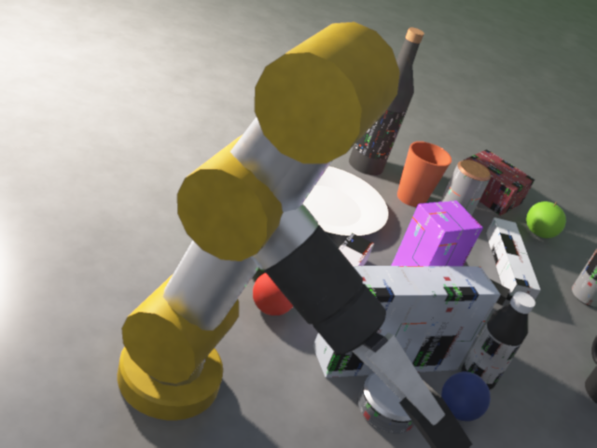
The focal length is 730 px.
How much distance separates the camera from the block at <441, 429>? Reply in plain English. The block at <441, 429> sits about 30.3 in away.
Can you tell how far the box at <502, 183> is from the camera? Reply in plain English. About 58.2 in.
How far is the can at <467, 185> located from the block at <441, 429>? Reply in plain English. Roughly 26.5 in.
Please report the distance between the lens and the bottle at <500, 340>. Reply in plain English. I'd estimate 40.2 in.
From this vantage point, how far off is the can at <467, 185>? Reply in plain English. Its depth is about 53.3 in.
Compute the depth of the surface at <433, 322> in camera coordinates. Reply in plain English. Estimated at 39.5 in.
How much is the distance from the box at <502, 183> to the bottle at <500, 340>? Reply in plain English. 21.1 in or so.
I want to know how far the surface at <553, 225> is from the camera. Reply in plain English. 56.4 in, roughly.
